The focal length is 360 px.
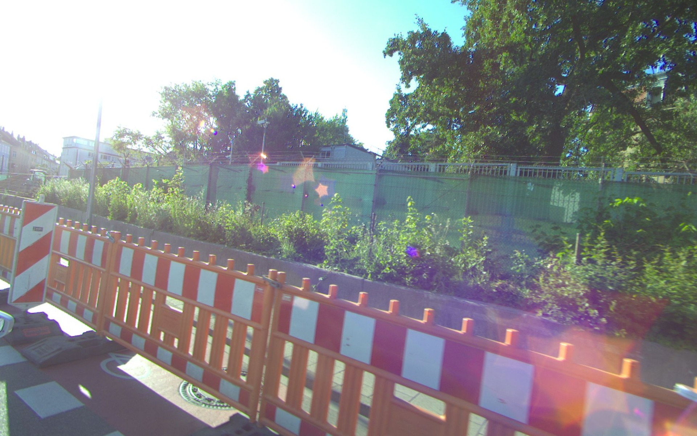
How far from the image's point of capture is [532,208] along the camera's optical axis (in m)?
7.10

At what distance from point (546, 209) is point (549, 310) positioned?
12.1 ft

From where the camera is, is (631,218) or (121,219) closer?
(631,218)

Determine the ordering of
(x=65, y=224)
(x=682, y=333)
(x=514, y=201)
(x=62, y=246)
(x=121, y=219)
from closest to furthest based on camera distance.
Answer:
(x=682, y=333) < (x=62, y=246) < (x=514, y=201) < (x=121, y=219) < (x=65, y=224)

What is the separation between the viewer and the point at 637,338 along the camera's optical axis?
140 inches

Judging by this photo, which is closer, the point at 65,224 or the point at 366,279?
the point at 366,279

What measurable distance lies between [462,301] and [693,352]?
7.03ft

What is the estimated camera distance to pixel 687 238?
18.6 feet

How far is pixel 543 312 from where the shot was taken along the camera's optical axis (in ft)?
13.1

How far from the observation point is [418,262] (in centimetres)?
540

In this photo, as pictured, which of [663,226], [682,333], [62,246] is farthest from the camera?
[663,226]

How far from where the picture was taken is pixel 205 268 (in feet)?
25.1

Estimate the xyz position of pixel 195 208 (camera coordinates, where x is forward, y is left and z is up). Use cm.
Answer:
(859, 371, 44)

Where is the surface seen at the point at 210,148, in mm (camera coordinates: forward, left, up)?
(47695, 18669, 10166)

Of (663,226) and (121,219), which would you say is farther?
(121,219)

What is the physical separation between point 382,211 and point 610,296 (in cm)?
583

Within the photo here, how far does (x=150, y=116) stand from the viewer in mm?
50532

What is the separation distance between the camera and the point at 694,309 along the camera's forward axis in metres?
3.47

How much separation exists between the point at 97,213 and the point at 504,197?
13.7 metres

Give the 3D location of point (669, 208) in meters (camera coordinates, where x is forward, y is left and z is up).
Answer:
(5.91, -5.28, 0.30)

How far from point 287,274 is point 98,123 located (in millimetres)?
10827

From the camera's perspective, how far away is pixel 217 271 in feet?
24.3

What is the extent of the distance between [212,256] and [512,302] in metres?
5.76
